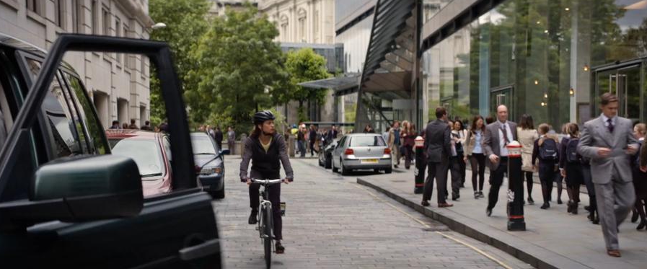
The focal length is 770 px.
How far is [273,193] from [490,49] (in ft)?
59.9

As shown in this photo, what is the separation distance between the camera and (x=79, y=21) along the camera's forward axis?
2086 centimetres

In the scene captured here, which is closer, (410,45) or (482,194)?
(482,194)

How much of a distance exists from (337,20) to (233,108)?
23.7m

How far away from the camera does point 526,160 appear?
13.2 meters

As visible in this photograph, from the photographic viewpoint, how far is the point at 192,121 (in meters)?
49.9

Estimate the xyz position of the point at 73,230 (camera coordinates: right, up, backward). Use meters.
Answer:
(-0.70, -0.27, -2.13)

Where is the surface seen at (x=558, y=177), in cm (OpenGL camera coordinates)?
(419, -77, -1365)

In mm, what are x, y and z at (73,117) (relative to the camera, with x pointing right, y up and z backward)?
(-1002, 70, -3072)

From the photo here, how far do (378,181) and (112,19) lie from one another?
38.8 ft

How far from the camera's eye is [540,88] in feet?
69.4

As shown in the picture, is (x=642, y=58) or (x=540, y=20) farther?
(x=540, y=20)

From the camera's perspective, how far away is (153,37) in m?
59.8

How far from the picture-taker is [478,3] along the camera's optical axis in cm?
2632

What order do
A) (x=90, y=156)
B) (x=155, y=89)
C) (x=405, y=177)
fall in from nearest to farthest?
(x=90, y=156) → (x=155, y=89) → (x=405, y=177)

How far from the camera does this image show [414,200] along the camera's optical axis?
14.6m

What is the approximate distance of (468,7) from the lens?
27.2 m

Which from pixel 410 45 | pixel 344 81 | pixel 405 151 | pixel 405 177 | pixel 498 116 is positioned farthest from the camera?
pixel 344 81

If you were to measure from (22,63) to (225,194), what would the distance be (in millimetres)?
15022

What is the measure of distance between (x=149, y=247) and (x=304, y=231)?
27.8 feet

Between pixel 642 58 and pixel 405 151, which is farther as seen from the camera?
pixel 405 151

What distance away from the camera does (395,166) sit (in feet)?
92.9

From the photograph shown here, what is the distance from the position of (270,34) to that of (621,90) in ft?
139
